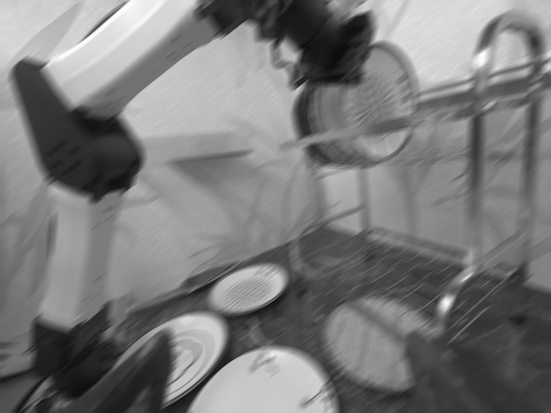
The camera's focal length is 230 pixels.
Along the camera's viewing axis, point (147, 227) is 0.716 metres out.
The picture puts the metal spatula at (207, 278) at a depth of 0.669 metres.
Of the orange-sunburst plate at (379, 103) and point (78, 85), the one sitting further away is the orange-sunburst plate at (379, 103).
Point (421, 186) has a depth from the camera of 0.623 metres.
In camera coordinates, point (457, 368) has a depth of 0.068 metres.
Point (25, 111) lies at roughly 0.259 metres from the camera.
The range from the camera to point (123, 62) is 0.256 metres.
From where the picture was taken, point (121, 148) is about 0.316 metres away.
